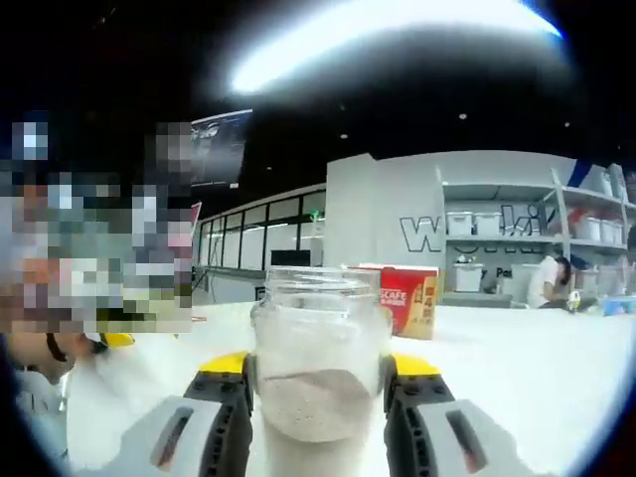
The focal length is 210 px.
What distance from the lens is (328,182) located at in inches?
121.77

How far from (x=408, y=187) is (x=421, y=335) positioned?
2606mm

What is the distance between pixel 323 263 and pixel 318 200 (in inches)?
62.07

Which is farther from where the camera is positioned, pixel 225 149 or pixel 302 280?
pixel 225 149

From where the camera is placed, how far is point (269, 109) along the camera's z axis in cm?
190.7

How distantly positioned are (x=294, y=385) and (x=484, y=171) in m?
3.082

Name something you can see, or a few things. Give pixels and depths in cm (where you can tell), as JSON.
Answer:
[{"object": "person", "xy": [545, 283]}, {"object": "red box", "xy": [412, 298], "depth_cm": 46.5}, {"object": "clear glass jar", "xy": [318, 383]}]

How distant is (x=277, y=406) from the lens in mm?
82

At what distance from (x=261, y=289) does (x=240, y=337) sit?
1.950 metres

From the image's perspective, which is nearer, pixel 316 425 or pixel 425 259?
pixel 316 425

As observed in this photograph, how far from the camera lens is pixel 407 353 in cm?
37.1

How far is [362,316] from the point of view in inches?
3.36

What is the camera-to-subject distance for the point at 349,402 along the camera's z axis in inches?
3.11

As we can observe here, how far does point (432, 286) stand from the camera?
439 millimetres

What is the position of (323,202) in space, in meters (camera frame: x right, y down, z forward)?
(0.079, -1.066, 3.973)

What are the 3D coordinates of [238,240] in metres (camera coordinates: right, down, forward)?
(-2.117, -0.429, 5.195)

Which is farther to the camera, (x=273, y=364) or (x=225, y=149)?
(x=225, y=149)

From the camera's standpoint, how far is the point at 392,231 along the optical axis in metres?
2.696
